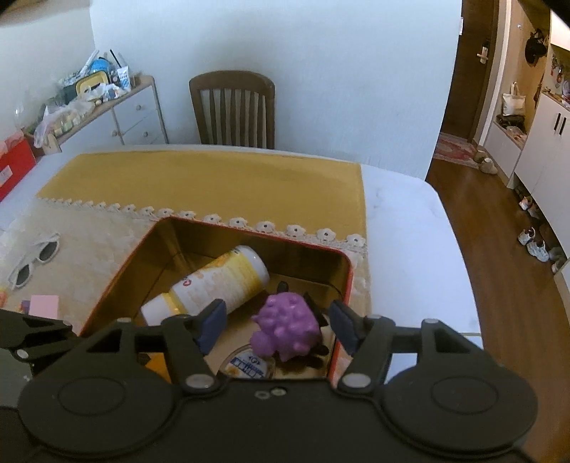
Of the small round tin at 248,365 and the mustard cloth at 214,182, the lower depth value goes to the small round tin.
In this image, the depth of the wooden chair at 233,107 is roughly 100.3 centimetres.
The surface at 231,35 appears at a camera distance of 79.8 centimetres.
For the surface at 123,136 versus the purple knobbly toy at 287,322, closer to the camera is the purple knobbly toy at 287,322.
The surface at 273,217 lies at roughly 32.7 centimetres from the camera.
